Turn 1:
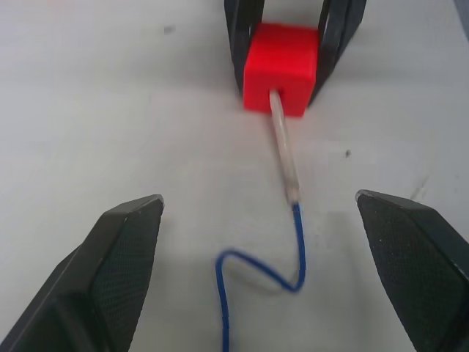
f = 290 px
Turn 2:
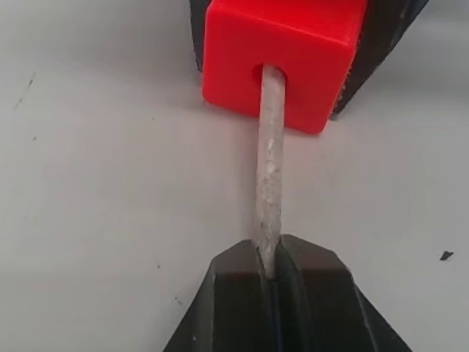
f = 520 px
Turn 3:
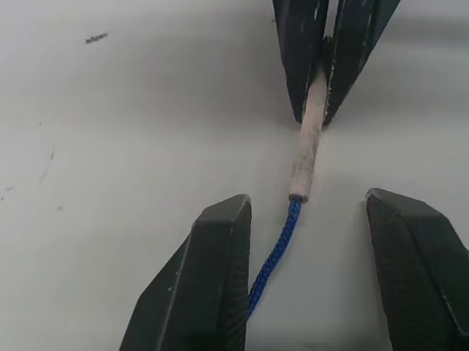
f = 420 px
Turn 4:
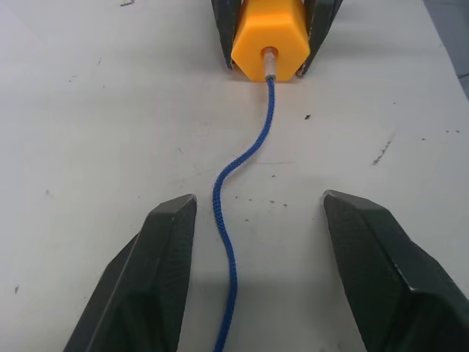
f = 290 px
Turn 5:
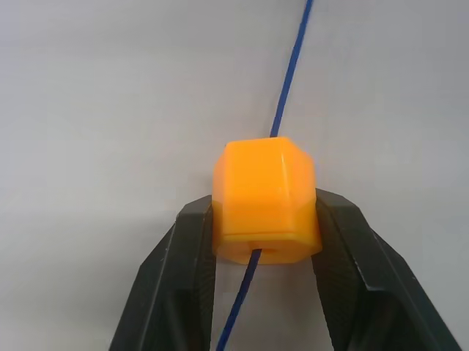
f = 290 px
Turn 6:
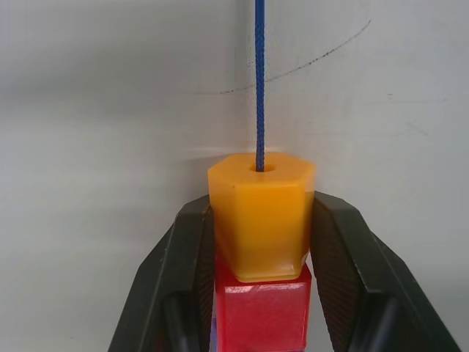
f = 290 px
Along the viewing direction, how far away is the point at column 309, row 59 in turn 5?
12.1 cm
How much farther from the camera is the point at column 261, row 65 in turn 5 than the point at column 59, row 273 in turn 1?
6.0 cm
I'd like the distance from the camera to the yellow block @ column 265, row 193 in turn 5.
7.7 cm
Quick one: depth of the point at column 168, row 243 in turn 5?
6.9 cm
